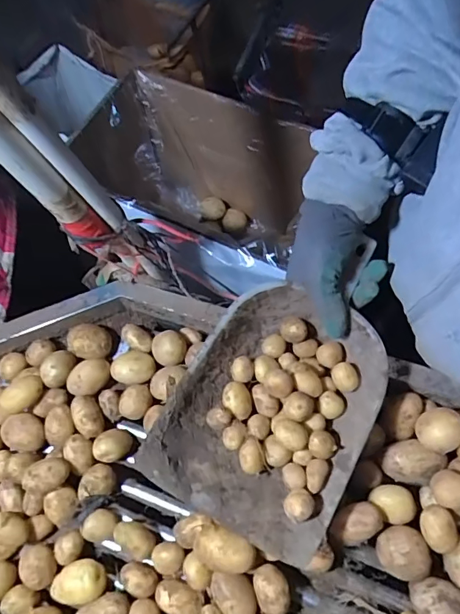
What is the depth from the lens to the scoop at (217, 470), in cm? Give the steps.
Opposite edges: (353, 312), (226, 526)
Actual size parallel to the image plane ~ 25.0 cm
Size in pixels = sqrt((353 - 226)**2 + (526 - 312)**2) = 249 px
Focal length ~ 460 px
Distance = focal length * actual size / size in pixels = 460 * 25.0 / 249 = 46.2 cm
